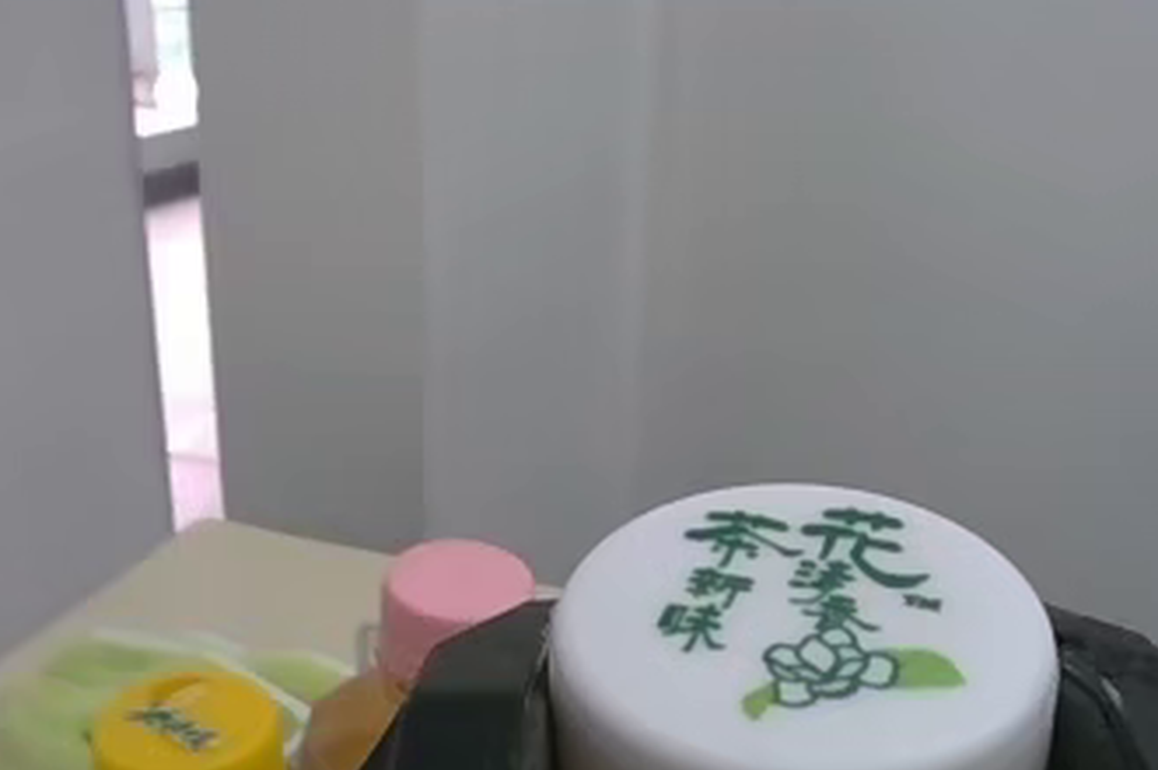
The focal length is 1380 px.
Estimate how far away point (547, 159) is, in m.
0.992
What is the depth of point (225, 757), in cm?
21.5
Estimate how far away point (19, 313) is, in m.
0.818
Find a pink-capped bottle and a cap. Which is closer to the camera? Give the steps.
Pink-capped bottle: at (481, 572), depth ≈ 26.0 cm
Cap: at (806, 680), depth ≈ 7.9 cm
Compare the depths: 7.9 < 26.0
Answer: cap
